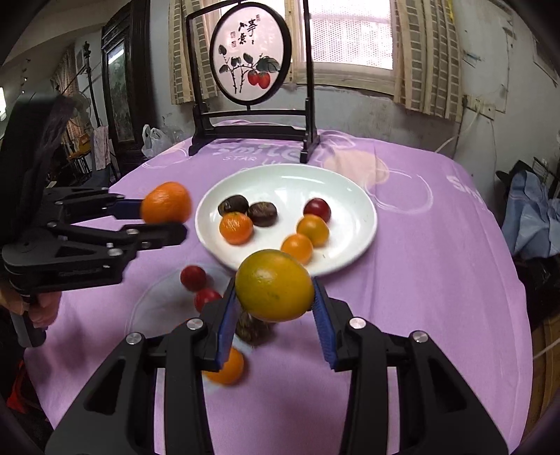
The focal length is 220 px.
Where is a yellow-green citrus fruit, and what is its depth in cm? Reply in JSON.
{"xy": [275, 285], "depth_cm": 9.7}
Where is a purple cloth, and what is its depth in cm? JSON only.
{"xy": [438, 280], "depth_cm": 20.9}
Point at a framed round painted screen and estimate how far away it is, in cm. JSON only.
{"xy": [250, 63], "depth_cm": 41.2}
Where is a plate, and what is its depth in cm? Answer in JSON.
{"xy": [350, 203], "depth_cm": 32.3}
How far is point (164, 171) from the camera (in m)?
0.481
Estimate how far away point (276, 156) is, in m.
0.489
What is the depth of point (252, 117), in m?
1.141
